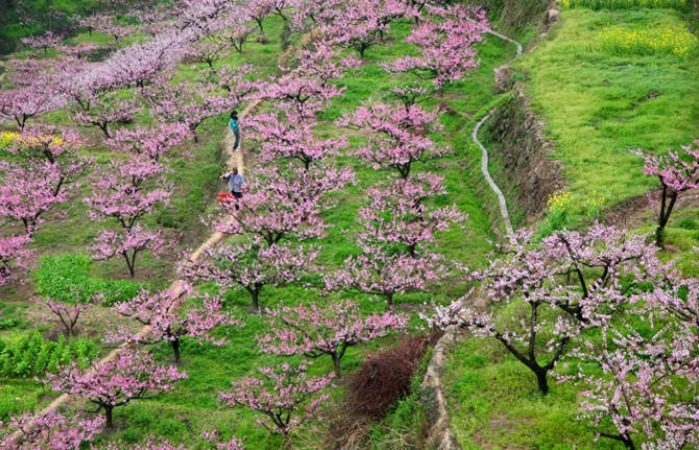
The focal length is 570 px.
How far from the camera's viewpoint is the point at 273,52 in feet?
176

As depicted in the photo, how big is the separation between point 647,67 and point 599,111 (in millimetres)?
5222

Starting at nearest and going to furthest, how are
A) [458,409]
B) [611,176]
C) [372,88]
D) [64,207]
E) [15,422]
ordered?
[458,409], [15,422], [611,176], [64,207], [372,88]

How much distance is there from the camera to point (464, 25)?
4503 centimetres

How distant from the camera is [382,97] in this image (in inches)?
1533

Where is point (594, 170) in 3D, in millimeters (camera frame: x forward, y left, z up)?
(23234, -9900, 2195)

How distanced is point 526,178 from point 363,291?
9561 millimetres

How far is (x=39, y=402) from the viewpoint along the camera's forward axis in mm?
19531

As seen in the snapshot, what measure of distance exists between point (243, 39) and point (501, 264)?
145ft

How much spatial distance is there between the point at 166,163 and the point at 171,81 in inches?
594

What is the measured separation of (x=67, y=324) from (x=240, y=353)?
303 inches

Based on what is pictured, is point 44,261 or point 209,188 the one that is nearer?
point 44,261

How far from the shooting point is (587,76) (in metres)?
30.6

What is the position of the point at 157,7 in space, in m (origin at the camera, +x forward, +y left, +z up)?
(77.31, 25.92, 29.22)

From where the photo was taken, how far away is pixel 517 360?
14.5 metres

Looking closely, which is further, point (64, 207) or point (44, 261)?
point (64, 207)

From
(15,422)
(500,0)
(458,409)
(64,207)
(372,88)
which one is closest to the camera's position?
(458,409)

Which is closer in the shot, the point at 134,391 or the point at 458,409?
the point at 458,409

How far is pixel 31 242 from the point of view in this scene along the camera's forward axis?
3033 cm

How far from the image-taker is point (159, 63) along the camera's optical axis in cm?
4856

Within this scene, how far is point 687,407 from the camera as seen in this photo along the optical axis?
1122cm

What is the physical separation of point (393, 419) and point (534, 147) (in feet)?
53.5

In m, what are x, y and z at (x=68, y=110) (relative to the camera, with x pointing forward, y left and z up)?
(46.00, 22.53, 9.19)
